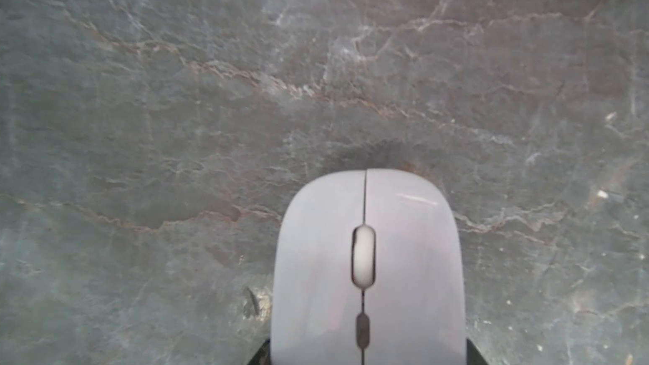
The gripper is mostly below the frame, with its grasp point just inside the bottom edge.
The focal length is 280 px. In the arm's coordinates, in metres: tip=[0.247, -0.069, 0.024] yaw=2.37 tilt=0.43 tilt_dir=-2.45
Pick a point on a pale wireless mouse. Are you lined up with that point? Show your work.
Pale wireless mouse: at (368, 341)
Going straight down, the gripper lands at: (365, 360)
Offset right in the image ≈ 0.000 m
Offset up in the image ≈ 0.016 m
Image right, in the arm's axes = (cos(yaw), sin(yaw)) = (cos(2.37), sin(2.37)) = (-0.717, 0.697)
Image up, in the arm's axes = (-sin(yaw), cos(yaw)) = (-0.697, -0.717)
Move = offset right × image right + offset up × image up = 0.000 × (-0.717, 0.697) + 0.016 × (-0.697, -0.717) = (-0.011, -0.011) m
Target = tip + move = (0.247, -0.069) + (-0.011, -0.011) = (0.236, -0.080) m
Length of the move = √((-0.011)² + (-0.011)²) = 0.016 m
Lined up (within 0.02 m)? 0.016 < 0.02, so yes
